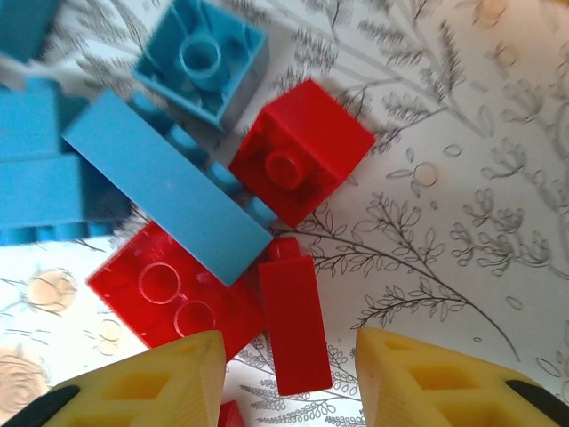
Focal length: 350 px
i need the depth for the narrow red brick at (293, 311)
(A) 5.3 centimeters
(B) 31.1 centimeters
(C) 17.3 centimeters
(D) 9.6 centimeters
D
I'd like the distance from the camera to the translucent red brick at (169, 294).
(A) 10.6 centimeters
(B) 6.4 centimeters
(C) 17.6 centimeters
A
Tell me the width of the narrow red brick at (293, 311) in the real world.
1.5 centimeters
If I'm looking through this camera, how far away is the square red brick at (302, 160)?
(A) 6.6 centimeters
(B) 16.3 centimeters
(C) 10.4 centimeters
C
